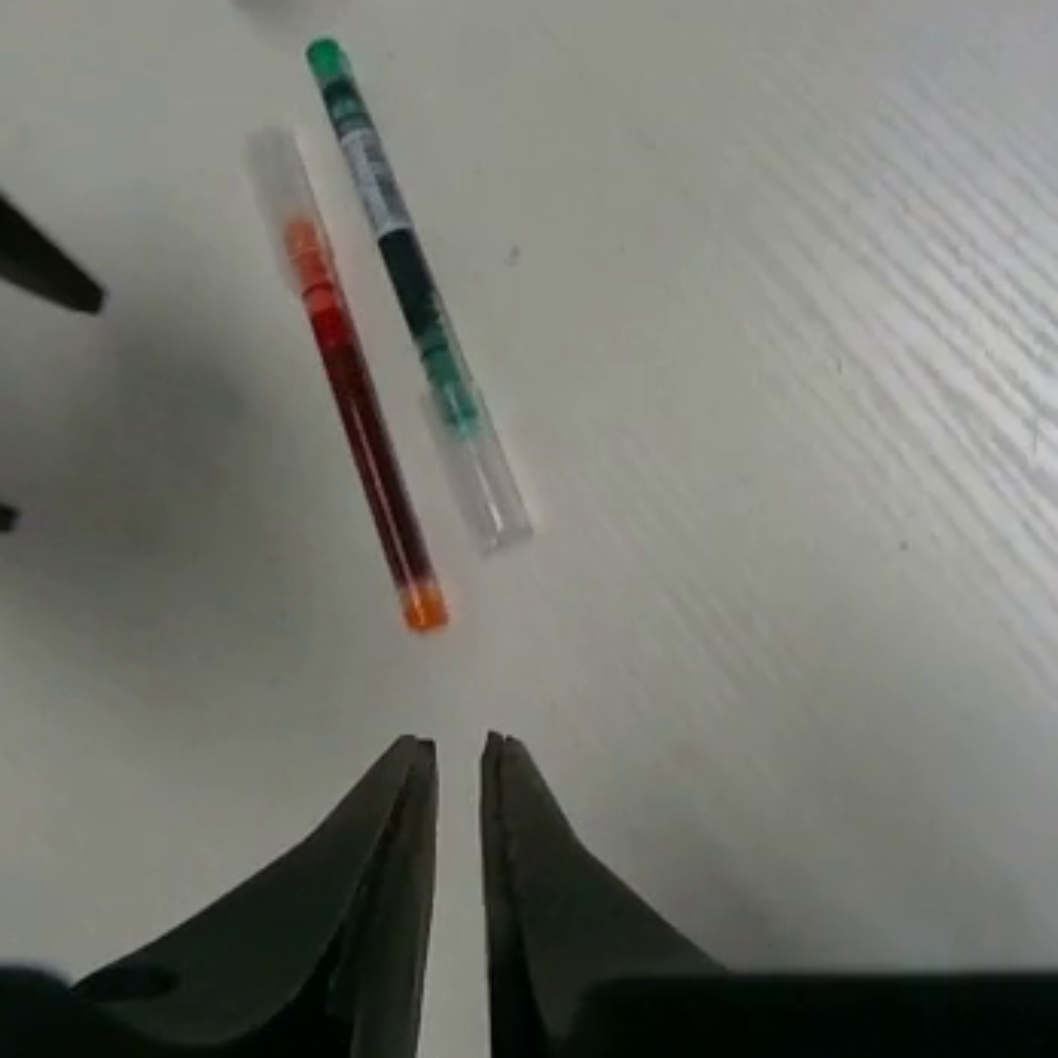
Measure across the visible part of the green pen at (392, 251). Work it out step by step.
Physical size ≈ 14.2 cm
Edge pixels: (311, 47), (510, 545)
Size in the image = √((510 − 311)² + (545 − 47)²) = 536 px
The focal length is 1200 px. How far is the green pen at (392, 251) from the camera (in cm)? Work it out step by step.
Depth = focal length × physical size / size in the image = 1200 × 14.2 / 536 = 31.8 cm
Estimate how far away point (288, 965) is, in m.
0.080
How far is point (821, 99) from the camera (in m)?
0.264
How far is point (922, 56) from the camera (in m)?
0.256
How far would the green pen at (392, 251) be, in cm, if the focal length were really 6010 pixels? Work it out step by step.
Depth = focal length × physical size / size in the image = 6010 × 14.2 / 536 = 159.2 cm
